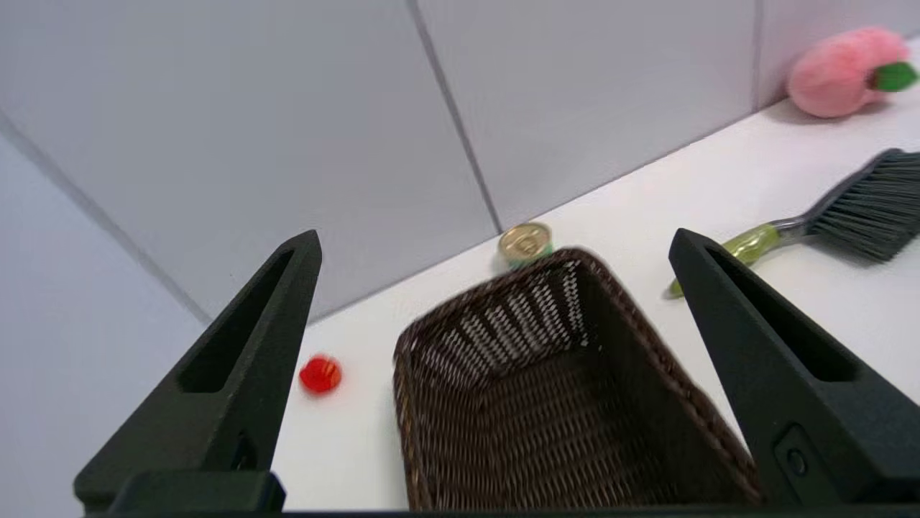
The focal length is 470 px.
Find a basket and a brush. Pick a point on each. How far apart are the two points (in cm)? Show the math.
Basket: at (402, 346), depth ~ 41.0 cm
Brush: at (856, 208), depth ~ 44.1 cm
Difference across the image ~ 44.8 cm
Depth difference = 44.1 - 41.0 = 3.1 cm
Distance = sqrt(difference across the image**2 + depth difference**2) = sqrt(44.8**2 + 3.1**2) = 44.9 cm
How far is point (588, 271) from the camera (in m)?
0.402
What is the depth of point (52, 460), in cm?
37.6
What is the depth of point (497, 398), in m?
0.446
